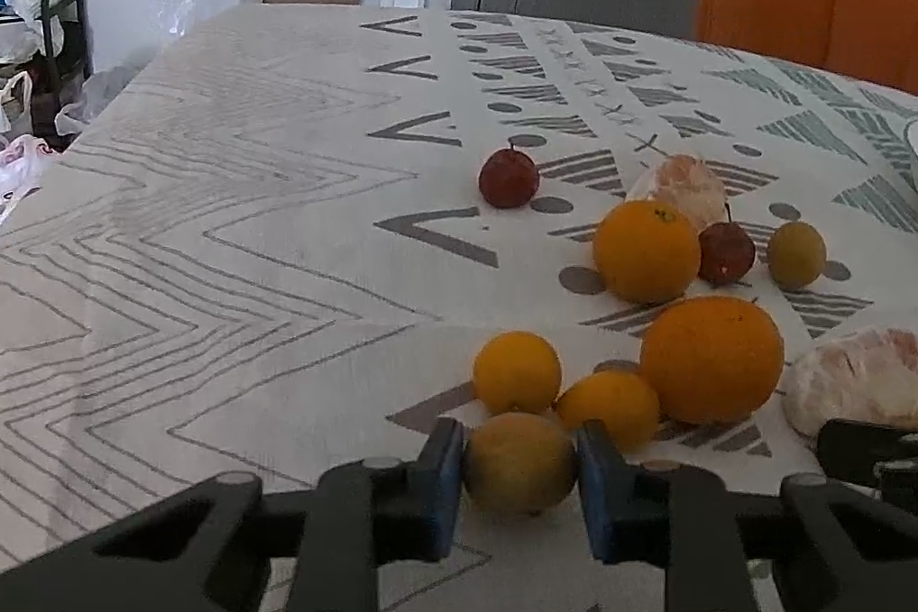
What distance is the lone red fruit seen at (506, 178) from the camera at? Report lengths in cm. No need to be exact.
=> 27 cm
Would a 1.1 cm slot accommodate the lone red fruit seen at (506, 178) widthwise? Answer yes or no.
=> No
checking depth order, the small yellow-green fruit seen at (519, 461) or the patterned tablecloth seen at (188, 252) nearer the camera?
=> The small yellow-green fruit
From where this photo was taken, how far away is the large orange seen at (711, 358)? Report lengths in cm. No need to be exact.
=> 18 cm
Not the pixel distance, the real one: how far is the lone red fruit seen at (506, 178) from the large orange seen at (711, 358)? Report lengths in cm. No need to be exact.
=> 12 cm
